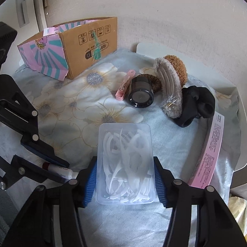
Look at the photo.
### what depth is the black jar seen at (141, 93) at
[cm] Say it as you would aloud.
fifteen centimetres

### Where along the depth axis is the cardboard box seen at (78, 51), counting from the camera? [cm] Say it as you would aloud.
seventeen centimetres

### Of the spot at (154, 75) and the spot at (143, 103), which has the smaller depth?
the spot at (143, 103)

